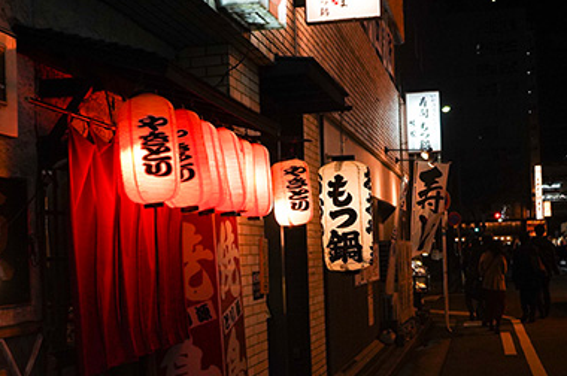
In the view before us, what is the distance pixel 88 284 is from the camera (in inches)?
216

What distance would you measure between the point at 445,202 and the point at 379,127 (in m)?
2.98

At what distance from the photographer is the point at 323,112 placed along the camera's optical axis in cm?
1178

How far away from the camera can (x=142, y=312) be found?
615cm

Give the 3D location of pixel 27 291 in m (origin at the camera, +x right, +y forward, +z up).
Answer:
(-1.93, 5.13, -0.78)

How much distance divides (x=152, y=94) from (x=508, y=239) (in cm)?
7536

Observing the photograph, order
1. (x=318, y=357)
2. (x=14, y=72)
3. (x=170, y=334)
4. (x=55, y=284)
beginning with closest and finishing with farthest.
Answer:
(x=14, y=72)
(x=55, y=284)
(x=170, y=334)
(x=318, y=357)

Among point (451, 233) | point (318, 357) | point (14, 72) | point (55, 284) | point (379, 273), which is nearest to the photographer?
point (14, 72)

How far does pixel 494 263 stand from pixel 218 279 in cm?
1272

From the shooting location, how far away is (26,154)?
5.28 metres

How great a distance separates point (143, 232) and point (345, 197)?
6.33 meters

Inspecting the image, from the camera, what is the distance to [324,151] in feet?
42.1

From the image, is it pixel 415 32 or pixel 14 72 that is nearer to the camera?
pixel 14 72

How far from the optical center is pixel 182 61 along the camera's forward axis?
27.0 ft

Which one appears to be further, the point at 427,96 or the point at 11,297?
the point at 427,96

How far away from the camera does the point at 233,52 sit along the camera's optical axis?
828 centimetres

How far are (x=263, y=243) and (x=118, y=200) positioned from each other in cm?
360

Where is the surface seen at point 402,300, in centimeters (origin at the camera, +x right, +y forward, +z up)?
(326, 1875, -310)

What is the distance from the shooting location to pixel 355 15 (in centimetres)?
1128

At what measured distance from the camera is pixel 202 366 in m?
6.94

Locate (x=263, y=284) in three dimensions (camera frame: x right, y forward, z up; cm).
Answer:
(-27, 903, -128)

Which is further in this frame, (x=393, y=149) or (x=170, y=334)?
(x=393, y=149)

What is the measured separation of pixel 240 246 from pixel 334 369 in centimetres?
502
